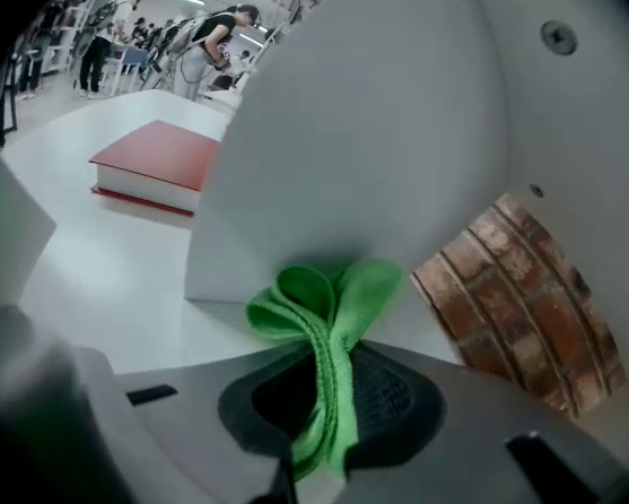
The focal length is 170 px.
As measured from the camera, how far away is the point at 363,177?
7.4cm

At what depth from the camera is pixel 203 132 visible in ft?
1.086

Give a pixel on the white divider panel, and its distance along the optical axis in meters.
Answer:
(343, 137), 0.058 meters

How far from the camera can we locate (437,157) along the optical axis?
7.2cm

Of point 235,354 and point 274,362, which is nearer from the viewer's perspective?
point 274,362

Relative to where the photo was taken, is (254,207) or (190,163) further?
(190,163)

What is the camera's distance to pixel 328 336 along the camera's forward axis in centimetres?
9.0

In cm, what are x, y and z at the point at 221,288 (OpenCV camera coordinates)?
(-6.3, 2.4, 10.8)

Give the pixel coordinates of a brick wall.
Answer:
(515, 296)

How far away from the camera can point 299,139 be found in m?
0.056

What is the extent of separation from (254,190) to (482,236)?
0.305 m

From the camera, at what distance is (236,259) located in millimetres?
92

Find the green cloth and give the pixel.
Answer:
(322,301)

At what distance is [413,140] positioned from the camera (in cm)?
6.3

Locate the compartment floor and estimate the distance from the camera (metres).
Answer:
(216,332), 0.105 metres

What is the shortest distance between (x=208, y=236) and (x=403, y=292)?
8.53 inches

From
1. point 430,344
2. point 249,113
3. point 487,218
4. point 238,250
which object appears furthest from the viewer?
point 487,218

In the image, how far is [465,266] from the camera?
0.202 m

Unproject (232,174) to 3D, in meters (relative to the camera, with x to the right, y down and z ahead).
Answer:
(-0.031, -0.029, 0.059)

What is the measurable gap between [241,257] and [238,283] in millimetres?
26

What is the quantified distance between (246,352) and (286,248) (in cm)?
7.9
